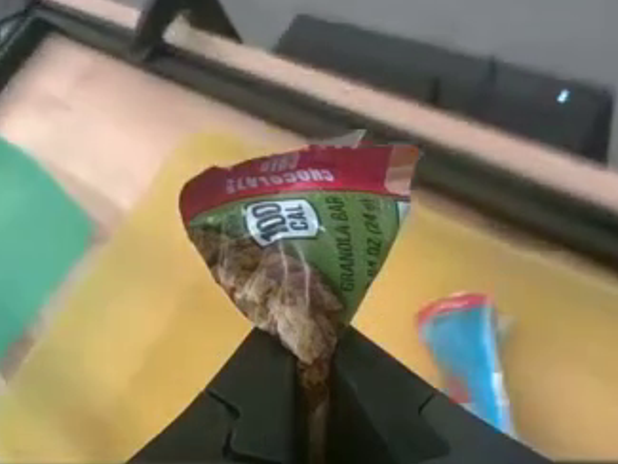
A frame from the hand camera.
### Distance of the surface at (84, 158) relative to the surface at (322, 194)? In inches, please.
14.6 inches

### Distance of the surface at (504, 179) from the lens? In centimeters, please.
30.5 centimeters

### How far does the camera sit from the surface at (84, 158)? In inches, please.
16.7 inches

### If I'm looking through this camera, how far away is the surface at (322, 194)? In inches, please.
3.8 inches

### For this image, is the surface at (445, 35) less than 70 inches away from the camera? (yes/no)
Yes

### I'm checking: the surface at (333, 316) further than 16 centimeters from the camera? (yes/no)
No

